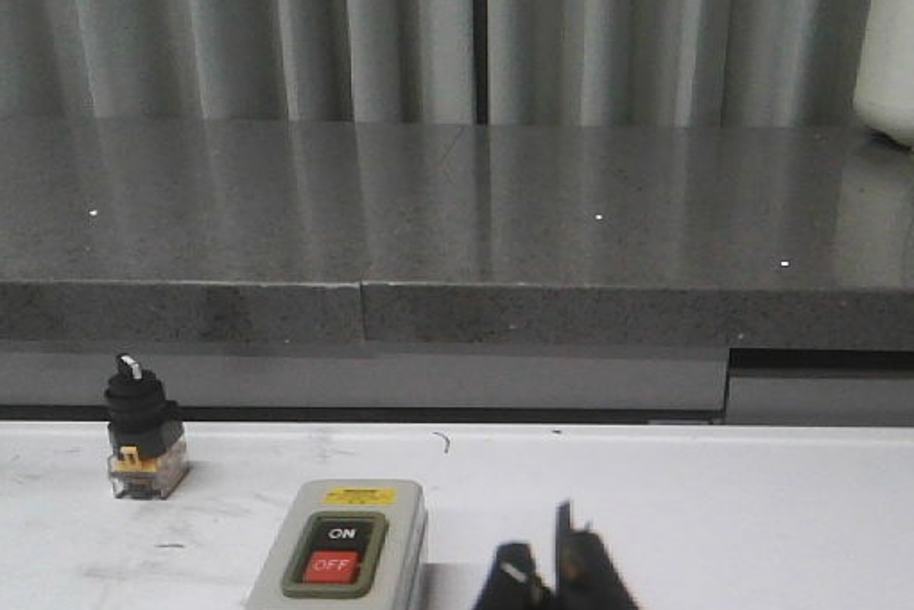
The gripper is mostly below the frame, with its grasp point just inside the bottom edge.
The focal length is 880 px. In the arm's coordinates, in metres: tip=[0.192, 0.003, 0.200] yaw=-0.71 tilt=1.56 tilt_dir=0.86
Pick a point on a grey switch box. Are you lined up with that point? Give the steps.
Grey switch box: at (336, 601)
Where the gripper would land, going straight down: below the picture
Gap right in the picture ≈ -0.082 m
Gap up in the picture ≈ 0.172 m
Picture right, in the arm's axes = (cos(yaw), sin(yaw)) = (cos(-0.71), sin(-0.71)) = (0.758, -0.652)
Picture up, in the arm's axes = (-sin(yaw), cos(yaw)) = (0.652, 0.758)
Move = gap right * picture right + gap up * picture up = -0.082 * (0.758, -0.652) + 0.172 * (0.652, 0.758) = (0.050, 0.184) m
Goal = tip + move = (0.192, 0.003) + (0.050, 0.184) = (0.242, 0.187) m
Distance to move = sqrt(0.050^2 + 0.184^2) = 0.191 m
Lined up (within 0.02 m)? 0.191 >= 0.02, so no
